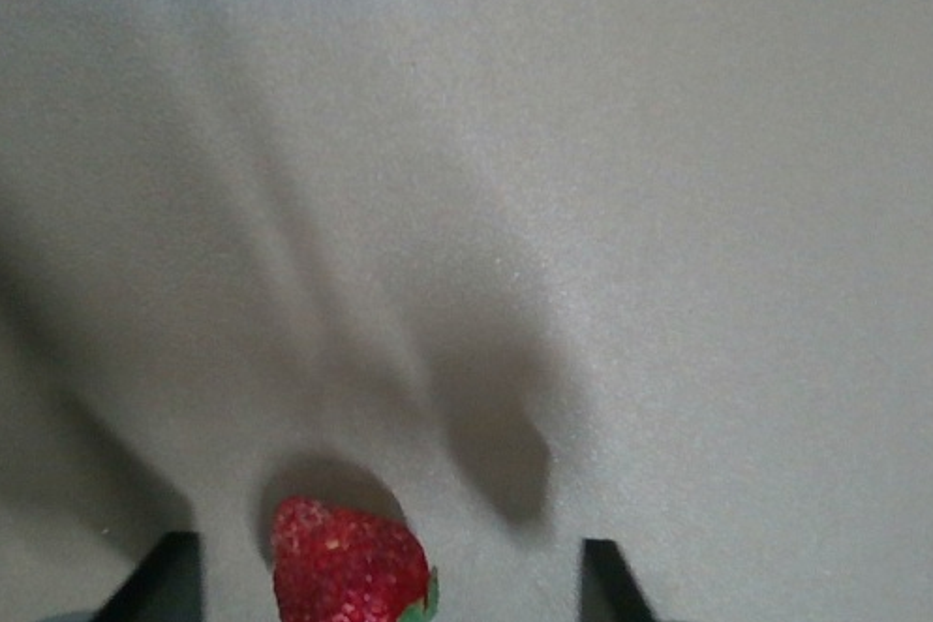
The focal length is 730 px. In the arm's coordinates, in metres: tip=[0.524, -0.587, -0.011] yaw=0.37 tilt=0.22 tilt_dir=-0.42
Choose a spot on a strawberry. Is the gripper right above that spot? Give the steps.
Strawberry: pixel (353, 585)
Going straight down, the gripper lands at: (392, 587)
Offset right in the picture ≈ -0.009 m
Offset up in the picture ≈ 0.018 m
Picture right, in the arm's axes = (cos(yaw), sin(yaw)) = (cos(0.37), sin(0.37)) = (0.932, 0.362)
Picture up, in the arm's axes = (-sin(yaw), cos(yaw)) = (-0.362, 0.932)
Move = offset right · picture right + offset up · picture up = -0.009 · (0.932, 0.362) + 0.018 · (-0.362, 0.932) = (-0.015, 0.014) m
Goal = tip + move = (0.524, -0.587) + (-0.015, 0.014) = (0.509, -0.573) m
Distance to move = √((-0.015)² + 0.014²) = 0.021 m
Lined up (within 0.02 m)? 0.021 ≥ 0.02, so no
